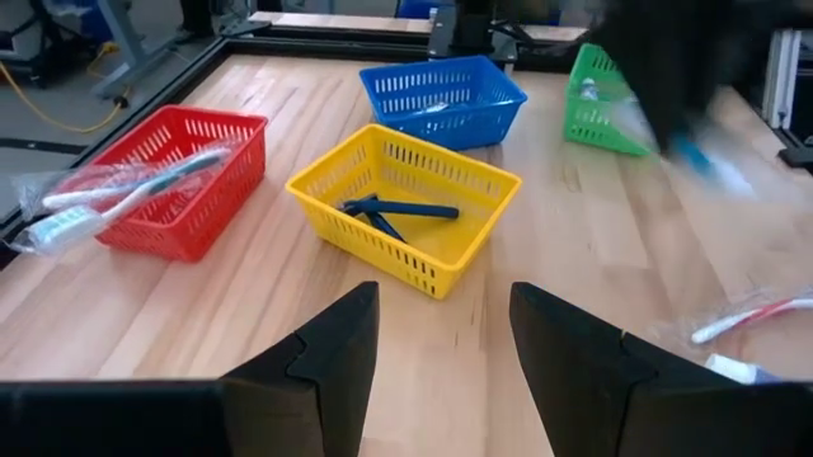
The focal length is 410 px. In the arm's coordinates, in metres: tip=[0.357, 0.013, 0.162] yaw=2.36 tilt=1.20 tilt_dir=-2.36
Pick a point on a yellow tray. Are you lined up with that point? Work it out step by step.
Yellow tray: at (385, 164)
Where the gripper would land if it went straight down: below the image
Offset right in the image ≈ -0.032 m
Offset up in the image ≈ 0.263 m
Image right, in the arm's axes = (cos(yaw), sin(yaw)) = (cos(2.36), sin(2.36)) = (-0.710, 0.704)
Image up, in the arm's axes = (-sin(yaw), cos(yaw)) = (-0.704, -0.710)
Move = offset right * image right + offset up * image up = -0.032 * (-0.710, 0.704) + 0.263 * (-0.704, -0.710) = (-0.162, -0.209) m
Target = tip + move = (0.357, 0.013) + (-0.162, -0.209) = (0.195, -0.196) m
Distance to move = sqrt((-0.162)^2 + (-0.209)^2) = 0.264 m
Lined up (within 0.02 m)? 0.264 >= 0.02, so no
